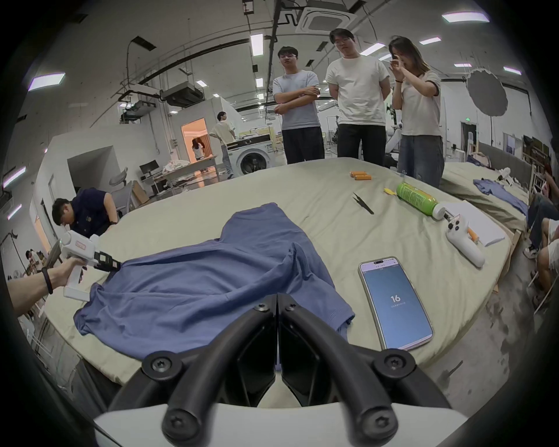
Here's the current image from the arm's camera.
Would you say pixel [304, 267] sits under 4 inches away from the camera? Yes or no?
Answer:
No
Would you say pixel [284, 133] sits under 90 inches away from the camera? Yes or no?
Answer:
Yes
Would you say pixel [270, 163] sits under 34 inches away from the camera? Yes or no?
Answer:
No
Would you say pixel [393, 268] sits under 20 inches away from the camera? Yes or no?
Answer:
Yes
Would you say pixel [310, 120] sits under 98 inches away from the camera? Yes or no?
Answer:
Yes
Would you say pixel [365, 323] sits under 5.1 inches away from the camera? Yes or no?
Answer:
No
